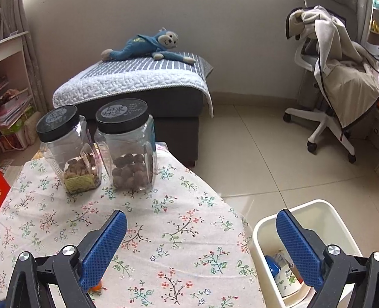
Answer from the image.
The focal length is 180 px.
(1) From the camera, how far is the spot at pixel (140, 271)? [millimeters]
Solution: 236 mm.
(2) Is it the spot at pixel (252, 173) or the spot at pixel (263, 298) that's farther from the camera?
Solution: The spot at pixel (252, 173).
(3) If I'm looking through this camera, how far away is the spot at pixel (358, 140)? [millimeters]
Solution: 1004 mm.
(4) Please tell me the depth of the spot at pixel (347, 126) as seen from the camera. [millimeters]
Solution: 611 mm.
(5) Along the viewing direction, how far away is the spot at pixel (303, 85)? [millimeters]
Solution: 1117 mm.
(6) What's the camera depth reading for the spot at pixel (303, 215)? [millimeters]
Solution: 329 mm.
